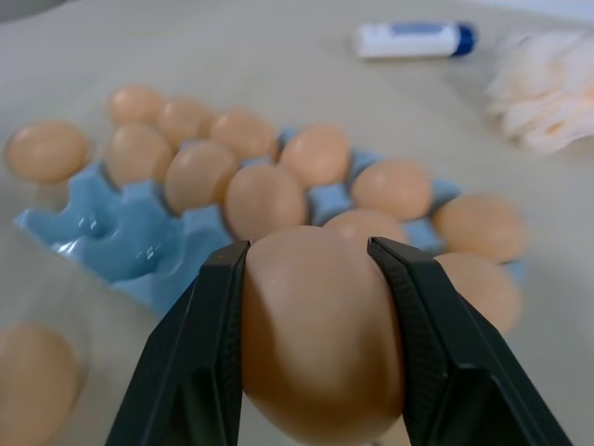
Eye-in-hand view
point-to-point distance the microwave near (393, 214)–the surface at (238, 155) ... Microwave not visible.
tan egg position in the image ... (321, 335)
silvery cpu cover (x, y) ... No silvery cpu cover visible.
